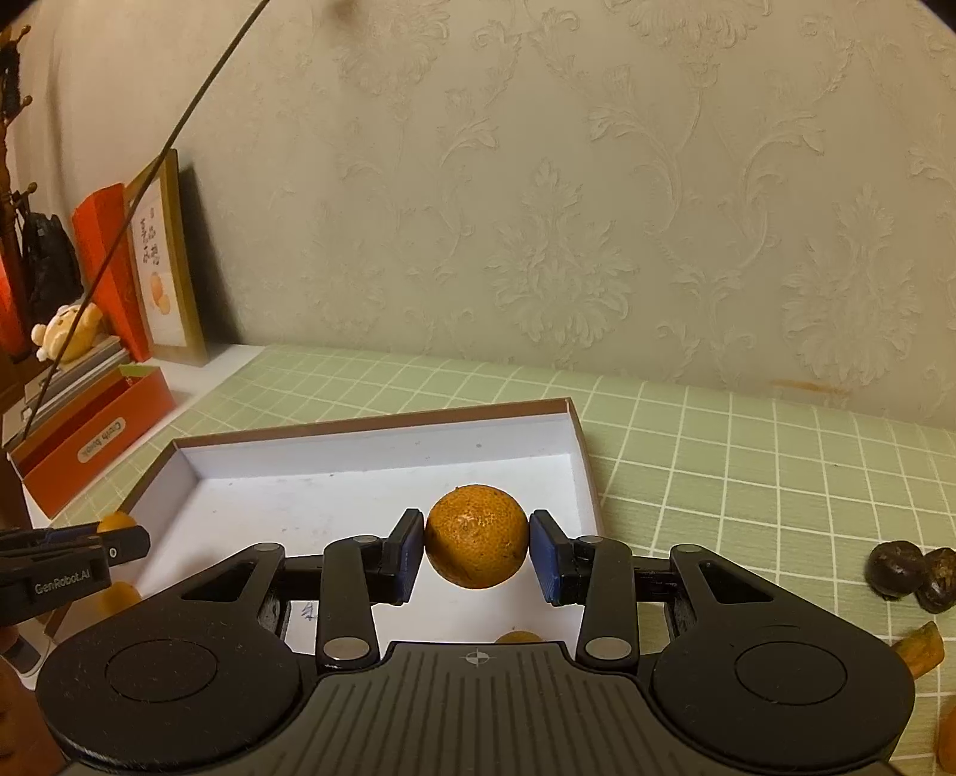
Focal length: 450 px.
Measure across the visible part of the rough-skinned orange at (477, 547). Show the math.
Real size ≈ 3.3 cm
Edges: (477, 484), (477, 589)
Apparent size = 589 − 484 = 105 px
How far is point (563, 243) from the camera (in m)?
0.356
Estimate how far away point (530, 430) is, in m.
0.292
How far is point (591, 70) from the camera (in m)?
0.260
